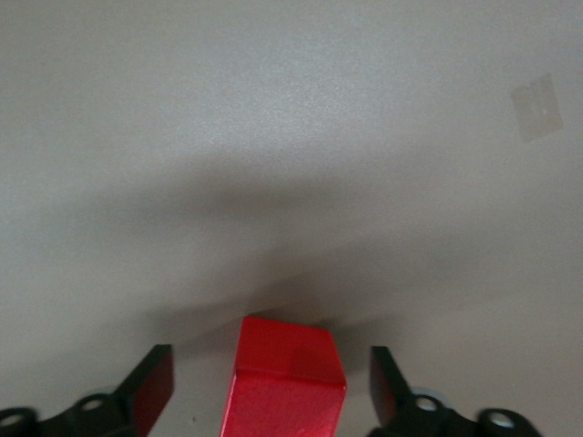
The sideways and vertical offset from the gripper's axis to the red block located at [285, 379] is 0.3 inches to the right and 0.1 inches down.
